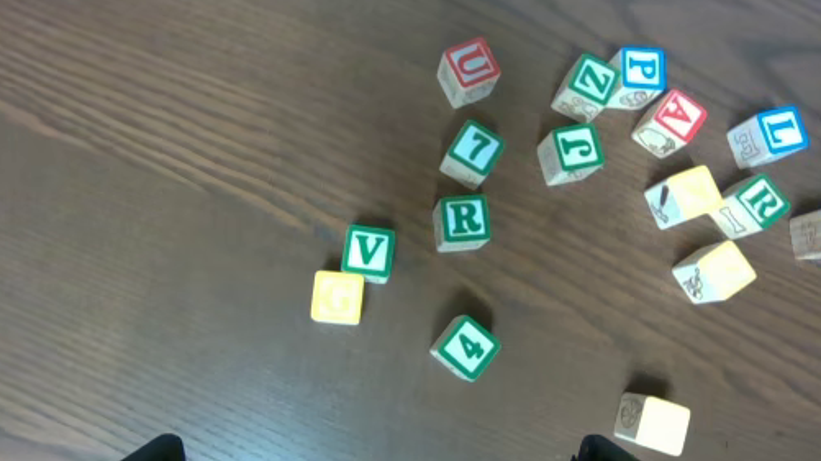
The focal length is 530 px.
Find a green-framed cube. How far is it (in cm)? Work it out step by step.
Location: (369, 241)
Edge pixels: (364, 276), (373, 226)
Span in the image = sqrt((373 - 364)**2 + (276 - 226)**2) = 51 px
Real span ~ 3.2 cm
Depth = focal length * real span / span in the image = 530 * 3.2 / 51 = 33.3 cm
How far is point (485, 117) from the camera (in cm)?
38.2
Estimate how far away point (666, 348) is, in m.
0.36
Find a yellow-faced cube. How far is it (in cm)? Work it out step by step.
Location: (336, 286)
Edge pixels: (334, 322), (340, 273)
Span in the image = sqrt((340 - 334)**2 + (322 - 273)**2) = 49 px
Real span ~ 3.0 cm
Depth = focal length * real span / span in the image = 530 * 3.0 / 49 = 32.4 cm
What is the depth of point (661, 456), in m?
0.35
